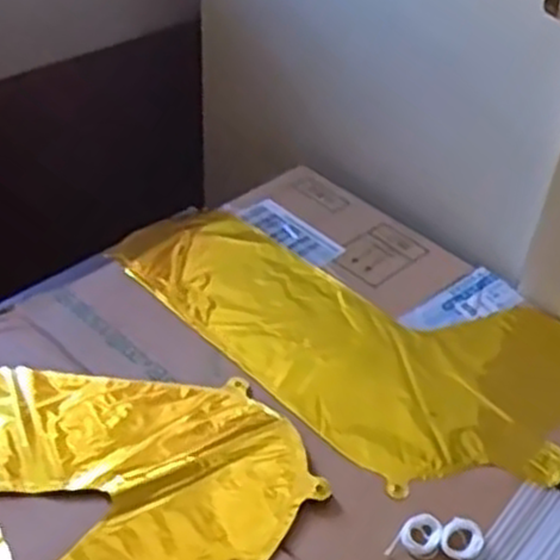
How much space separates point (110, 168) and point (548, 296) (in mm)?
688

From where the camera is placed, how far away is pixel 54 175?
116.1 centimetres

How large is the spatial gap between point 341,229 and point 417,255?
77 mm

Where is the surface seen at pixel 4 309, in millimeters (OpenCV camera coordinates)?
(-215, 23, 695)

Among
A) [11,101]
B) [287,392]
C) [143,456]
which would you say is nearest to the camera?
[143,456]

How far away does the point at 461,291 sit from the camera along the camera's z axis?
2.404 feet

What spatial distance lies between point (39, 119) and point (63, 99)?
3.8cm

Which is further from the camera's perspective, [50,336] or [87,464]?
[50,336]

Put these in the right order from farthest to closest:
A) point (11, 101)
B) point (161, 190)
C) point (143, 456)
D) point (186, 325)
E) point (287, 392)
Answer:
point (161, 190) > point (11, 101) > point (186, 325) > point (287, 392) > point (143, 456)

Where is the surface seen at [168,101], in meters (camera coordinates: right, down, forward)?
(-0.149, -0.239, 1.200)

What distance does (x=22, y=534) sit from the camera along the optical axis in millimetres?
532

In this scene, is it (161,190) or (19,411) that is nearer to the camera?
(19,411)

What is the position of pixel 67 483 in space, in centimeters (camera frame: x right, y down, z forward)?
(-13.7, 13.1, 56.4)

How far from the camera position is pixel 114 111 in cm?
115.9

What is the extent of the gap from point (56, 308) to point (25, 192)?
502mm

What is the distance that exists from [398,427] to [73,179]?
2.339ft

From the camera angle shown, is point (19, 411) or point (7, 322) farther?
point (7, 322)

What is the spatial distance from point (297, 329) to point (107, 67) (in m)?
0.571

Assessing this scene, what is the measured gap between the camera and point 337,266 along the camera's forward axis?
0.754 metres

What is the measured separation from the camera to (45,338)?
0.665 m

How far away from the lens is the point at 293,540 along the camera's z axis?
53.7 cm

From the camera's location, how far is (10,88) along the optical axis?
1.042 metres

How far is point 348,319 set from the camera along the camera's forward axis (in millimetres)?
697
